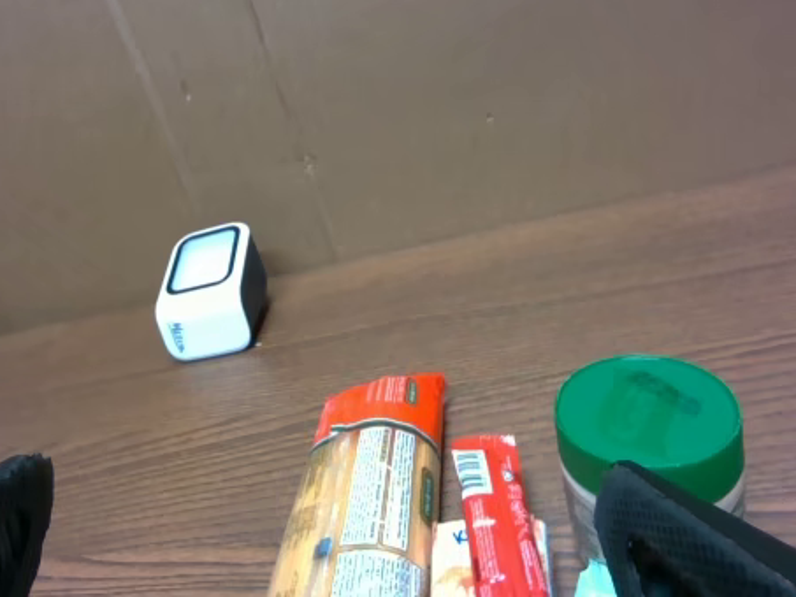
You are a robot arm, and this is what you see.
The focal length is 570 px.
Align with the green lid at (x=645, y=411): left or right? Confirmed: right.
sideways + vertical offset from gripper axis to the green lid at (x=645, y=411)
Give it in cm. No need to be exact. Move 12cm right and 7cm down.
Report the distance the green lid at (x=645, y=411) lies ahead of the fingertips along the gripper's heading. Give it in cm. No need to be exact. It's 11cm.
